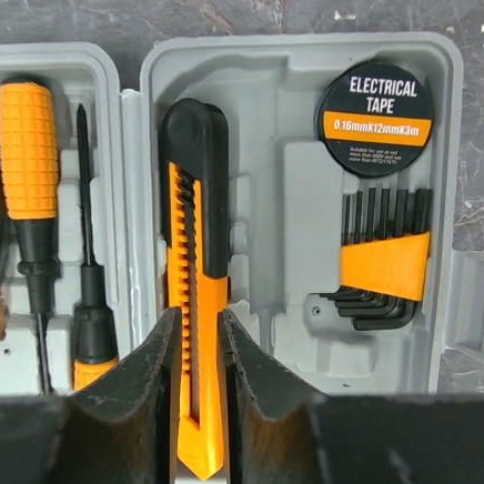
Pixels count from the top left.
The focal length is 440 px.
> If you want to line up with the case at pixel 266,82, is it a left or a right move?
That's right.
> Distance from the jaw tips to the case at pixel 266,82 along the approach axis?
92 mm forward.
